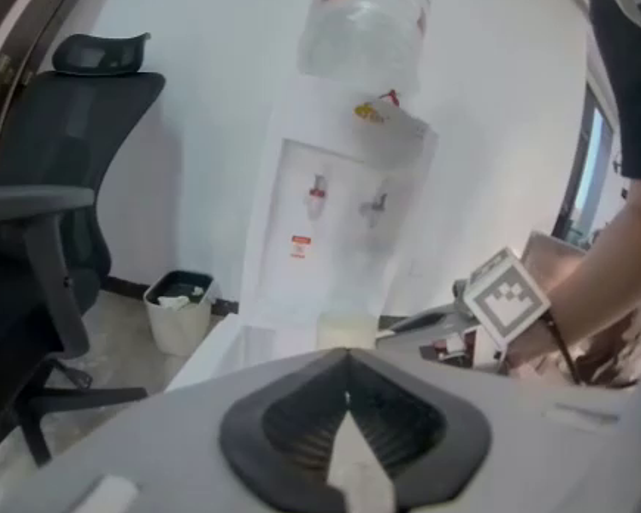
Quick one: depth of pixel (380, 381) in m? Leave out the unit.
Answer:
0.080
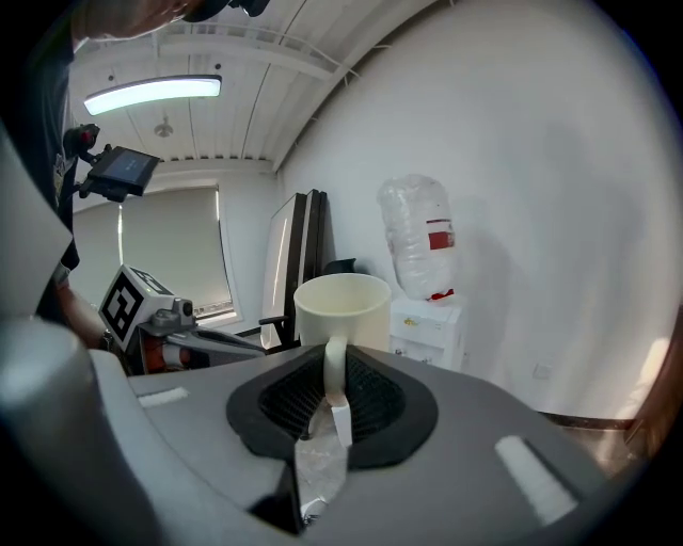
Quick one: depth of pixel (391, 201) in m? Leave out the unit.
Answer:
0.543
